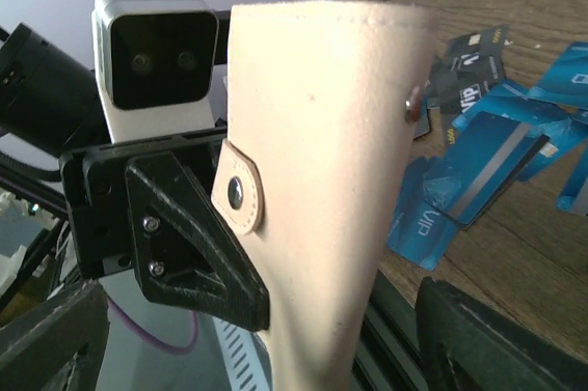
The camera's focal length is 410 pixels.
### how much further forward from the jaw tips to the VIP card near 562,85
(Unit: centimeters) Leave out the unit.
21.2

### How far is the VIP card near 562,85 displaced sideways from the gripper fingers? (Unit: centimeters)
right 21.5

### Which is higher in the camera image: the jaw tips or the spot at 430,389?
the jaw tips

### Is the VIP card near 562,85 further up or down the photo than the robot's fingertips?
up

